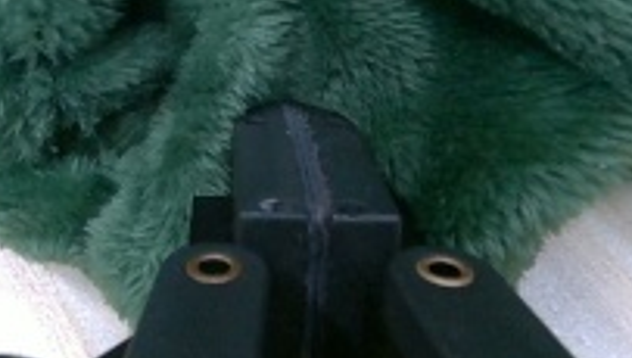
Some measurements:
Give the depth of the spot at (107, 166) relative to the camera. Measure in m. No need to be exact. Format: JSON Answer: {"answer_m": 0.09}
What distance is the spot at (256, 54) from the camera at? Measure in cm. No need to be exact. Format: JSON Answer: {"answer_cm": 8}
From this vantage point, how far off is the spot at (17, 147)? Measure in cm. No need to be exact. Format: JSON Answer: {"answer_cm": 9}
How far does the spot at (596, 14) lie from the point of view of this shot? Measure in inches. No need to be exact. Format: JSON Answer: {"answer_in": 3}
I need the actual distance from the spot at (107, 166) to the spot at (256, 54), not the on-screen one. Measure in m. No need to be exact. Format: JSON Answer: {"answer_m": 0.03}
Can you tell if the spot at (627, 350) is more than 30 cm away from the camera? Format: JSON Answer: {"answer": false}
